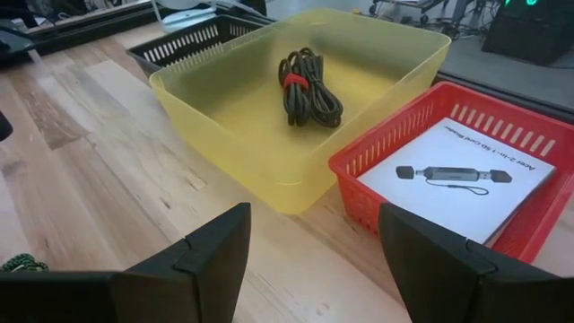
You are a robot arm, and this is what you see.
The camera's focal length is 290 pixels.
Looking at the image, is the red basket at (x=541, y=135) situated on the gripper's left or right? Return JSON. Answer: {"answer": "right"}
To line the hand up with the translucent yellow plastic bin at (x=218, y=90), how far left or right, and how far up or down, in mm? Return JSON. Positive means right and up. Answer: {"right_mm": -90, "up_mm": 17}
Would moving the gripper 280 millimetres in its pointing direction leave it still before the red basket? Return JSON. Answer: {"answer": false}
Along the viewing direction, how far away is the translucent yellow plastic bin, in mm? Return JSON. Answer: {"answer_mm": 331}
